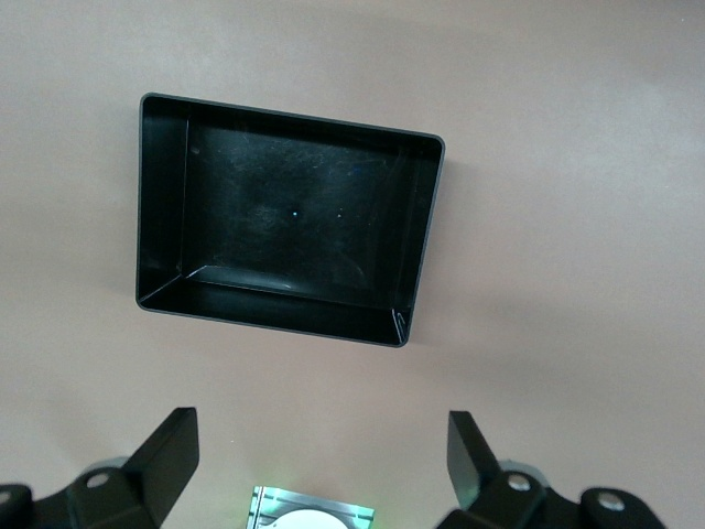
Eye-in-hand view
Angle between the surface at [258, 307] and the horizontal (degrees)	87°
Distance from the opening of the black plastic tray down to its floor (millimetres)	88 millimetres
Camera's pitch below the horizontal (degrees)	76°
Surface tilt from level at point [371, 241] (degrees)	0°
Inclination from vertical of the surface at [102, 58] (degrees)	90°
